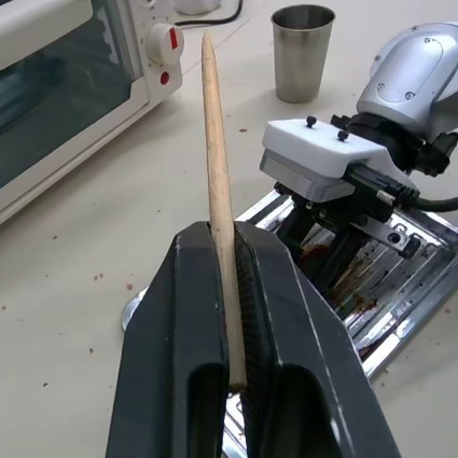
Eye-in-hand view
Q1. Which is closer to where the photo was taken from, the ridged silver tray or the cup?
A1. the ridged silver tray

Q2. How wide is the cup, for grasping purposes?
A2. 2.0 in

Q3. In the real world, how long is the cup?
A3. 3.9 in

Q4. camera to the wooden skewer distance pls
A4. 4.3 in

